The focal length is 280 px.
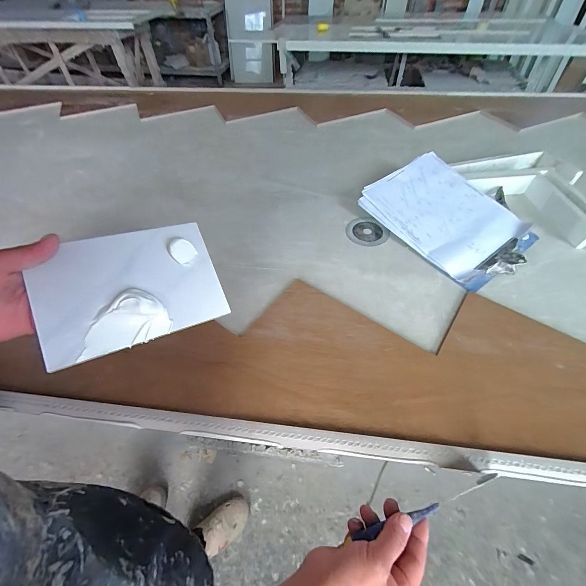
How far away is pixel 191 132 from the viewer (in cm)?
97.3

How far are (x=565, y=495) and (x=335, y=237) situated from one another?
126.6cm

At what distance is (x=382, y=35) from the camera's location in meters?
1.994

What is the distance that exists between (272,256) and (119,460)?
120.9 cm

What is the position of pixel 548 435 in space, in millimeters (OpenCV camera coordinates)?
(345, 192, 382)

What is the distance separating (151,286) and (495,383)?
51.0 centimetres

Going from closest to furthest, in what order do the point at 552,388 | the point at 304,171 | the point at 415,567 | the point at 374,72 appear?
the point at 415,567 < the point at 552,388 < the point at 304,171 < the point at 374,72

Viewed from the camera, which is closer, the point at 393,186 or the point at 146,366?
the point at 146,366

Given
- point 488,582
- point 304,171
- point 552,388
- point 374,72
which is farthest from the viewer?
point 374,72

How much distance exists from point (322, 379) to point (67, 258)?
1.211 ft

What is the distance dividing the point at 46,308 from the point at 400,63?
109.41 inches

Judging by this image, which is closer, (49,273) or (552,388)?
(49,273)

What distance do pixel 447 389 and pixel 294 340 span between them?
24.9 cm

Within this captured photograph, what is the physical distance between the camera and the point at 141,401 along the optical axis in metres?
0.430

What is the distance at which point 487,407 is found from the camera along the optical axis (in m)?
0.411

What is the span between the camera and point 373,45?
71.04 inches

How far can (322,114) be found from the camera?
1.112 m

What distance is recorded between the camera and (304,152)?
0.904 metres

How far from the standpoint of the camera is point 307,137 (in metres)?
0.948

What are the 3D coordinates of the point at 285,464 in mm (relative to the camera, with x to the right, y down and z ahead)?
(-29, 698, 1151)

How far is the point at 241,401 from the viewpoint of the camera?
1.413ft

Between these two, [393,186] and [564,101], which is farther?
[564,101]

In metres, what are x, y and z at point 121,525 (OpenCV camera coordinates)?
(-0.353, 0.478, 0.582)
